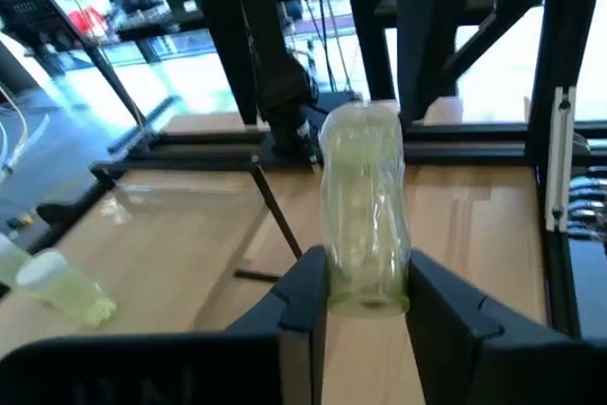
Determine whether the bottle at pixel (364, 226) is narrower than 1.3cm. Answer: Nope.
